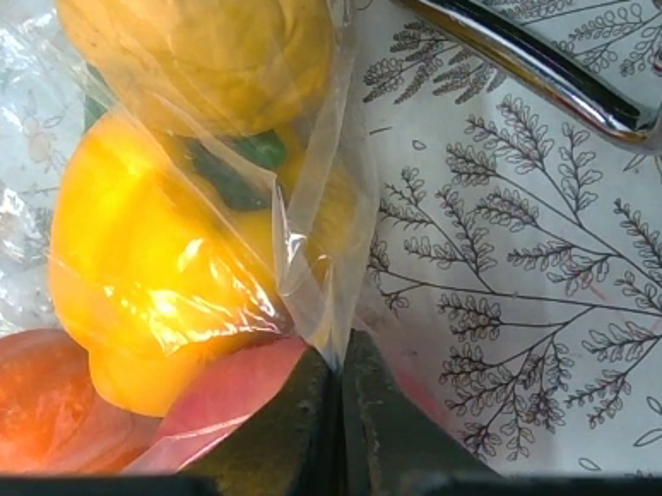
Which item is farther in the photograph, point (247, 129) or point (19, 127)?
point (19, 127)

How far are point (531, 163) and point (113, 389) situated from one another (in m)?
0.120

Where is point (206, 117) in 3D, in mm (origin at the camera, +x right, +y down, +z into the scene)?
(-26, -28, 157)

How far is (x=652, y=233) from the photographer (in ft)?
0.593

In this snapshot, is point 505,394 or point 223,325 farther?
point 505,394

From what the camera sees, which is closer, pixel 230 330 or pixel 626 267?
pixel 230 330

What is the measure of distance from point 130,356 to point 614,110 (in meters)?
0.127

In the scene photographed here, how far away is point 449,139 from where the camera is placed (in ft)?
0.679

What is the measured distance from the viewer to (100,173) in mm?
164

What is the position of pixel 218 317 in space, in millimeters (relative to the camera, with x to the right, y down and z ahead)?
(-24, 15, 161)

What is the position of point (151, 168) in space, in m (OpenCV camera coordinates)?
(-0.039, -0.017, 0.162)

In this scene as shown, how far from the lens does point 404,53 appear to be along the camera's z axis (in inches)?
8.36

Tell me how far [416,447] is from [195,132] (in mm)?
94

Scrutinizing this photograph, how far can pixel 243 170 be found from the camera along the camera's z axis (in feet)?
0.530

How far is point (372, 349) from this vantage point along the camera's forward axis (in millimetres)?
133

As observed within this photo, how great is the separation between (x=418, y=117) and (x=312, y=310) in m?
0.078

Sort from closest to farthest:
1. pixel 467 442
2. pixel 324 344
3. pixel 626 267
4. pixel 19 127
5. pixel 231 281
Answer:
pixel 324 344, pixel 231 281, pixel 626 267, pixel 467 442, pixel 19 127

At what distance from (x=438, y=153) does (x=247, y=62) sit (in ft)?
0.248

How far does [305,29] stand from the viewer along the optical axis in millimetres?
157

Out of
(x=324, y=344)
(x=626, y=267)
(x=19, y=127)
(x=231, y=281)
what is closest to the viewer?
(x=324, y=344)

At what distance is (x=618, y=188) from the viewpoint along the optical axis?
0.605 ft

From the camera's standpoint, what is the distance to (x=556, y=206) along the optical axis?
0.632 feet

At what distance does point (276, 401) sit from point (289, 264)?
6.0 centimetres
